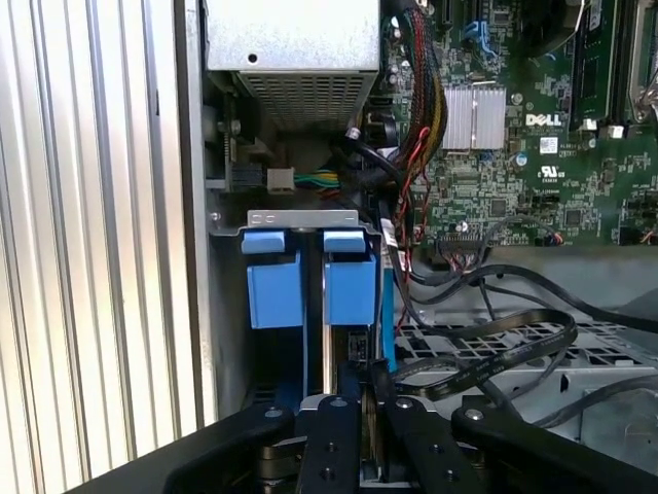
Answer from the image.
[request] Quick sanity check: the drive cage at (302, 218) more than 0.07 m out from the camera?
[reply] Yes.
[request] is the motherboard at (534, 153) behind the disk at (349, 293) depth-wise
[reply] Yes.
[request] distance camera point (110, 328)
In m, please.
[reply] About 0.312 m.
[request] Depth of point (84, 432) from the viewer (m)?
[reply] About 0.320 m.
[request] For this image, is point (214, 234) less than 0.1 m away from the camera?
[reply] No.
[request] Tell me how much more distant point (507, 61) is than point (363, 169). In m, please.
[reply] About 0.042 m.
